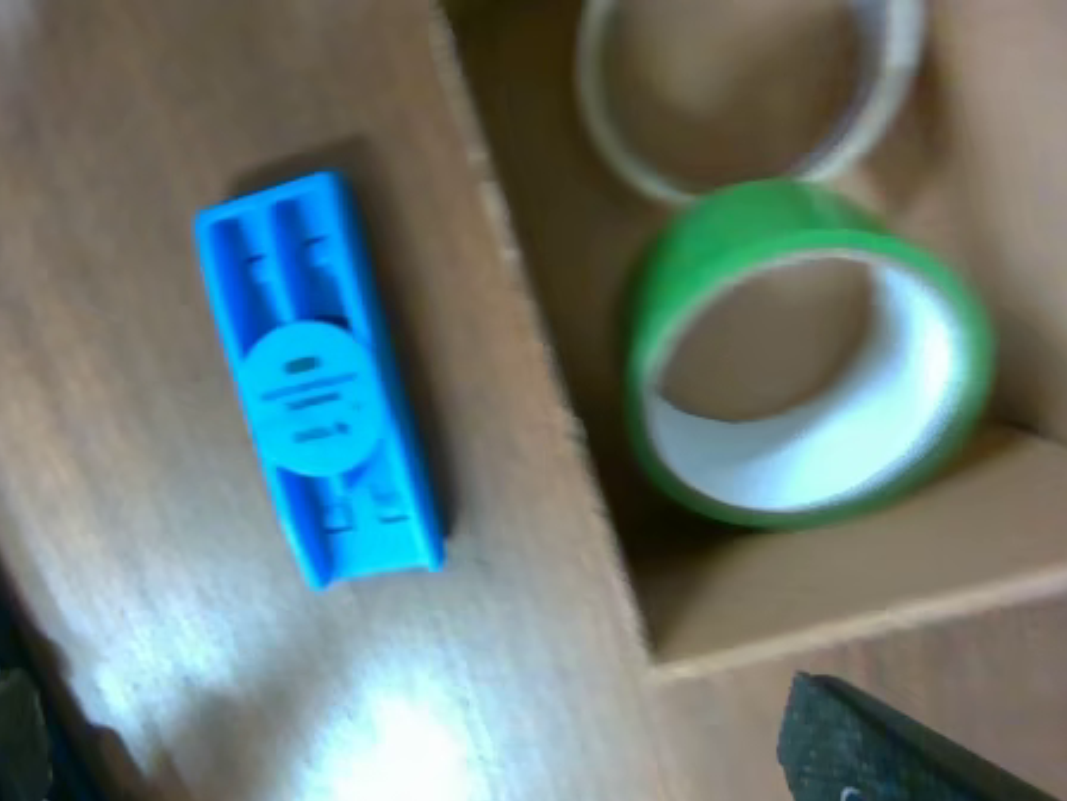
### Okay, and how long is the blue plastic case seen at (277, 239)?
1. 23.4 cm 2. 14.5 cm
2

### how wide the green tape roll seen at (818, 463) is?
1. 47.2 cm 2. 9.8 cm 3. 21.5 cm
2

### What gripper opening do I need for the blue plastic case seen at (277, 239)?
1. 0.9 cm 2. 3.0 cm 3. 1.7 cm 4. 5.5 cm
4

